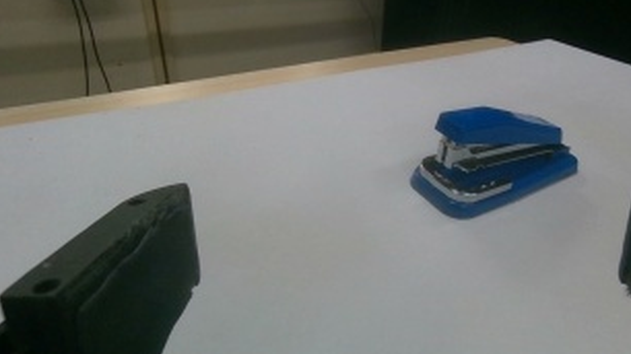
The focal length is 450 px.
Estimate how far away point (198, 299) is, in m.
0.222
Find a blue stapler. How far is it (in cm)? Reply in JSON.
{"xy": [504, 155], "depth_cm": 31.4}
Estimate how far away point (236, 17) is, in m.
1.528
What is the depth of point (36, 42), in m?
1.180
